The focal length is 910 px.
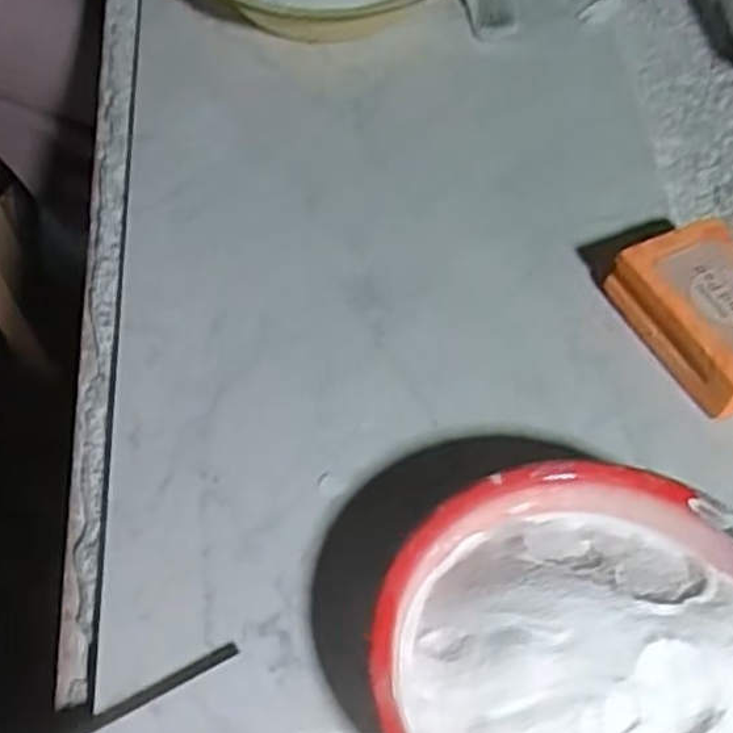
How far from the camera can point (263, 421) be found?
44.2 centimetres

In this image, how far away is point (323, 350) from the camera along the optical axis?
0.47 m

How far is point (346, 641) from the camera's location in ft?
1.25

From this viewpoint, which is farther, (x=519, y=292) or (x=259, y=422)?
(x=519, y=292)

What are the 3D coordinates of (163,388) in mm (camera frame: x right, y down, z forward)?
(-103, 12, 455)

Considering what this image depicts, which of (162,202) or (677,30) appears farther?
(677,30)

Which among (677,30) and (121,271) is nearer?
(121,271)

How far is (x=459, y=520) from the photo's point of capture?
0.37 m

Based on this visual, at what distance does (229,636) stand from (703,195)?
0.37 m

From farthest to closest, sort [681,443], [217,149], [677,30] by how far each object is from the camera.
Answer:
[677,30] → [217,149] → [681,443]

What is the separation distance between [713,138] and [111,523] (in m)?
0.41

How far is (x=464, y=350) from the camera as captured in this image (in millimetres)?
465

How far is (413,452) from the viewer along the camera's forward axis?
442mm

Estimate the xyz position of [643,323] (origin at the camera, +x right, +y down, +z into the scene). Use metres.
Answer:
(0.134, -0.018, 0.469)

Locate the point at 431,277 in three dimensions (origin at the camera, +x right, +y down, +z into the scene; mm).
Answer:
(32, -44, 493)

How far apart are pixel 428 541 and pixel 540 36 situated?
37.3cm

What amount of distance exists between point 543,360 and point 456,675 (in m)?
0.18

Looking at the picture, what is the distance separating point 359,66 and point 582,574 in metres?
0.37

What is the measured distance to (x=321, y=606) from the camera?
1.294ft

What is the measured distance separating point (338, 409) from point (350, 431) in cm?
1.3

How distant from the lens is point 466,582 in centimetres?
36.4

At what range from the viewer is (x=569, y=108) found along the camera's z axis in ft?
1.78

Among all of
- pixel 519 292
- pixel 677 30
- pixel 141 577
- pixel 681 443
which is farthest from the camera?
pixel 677 30
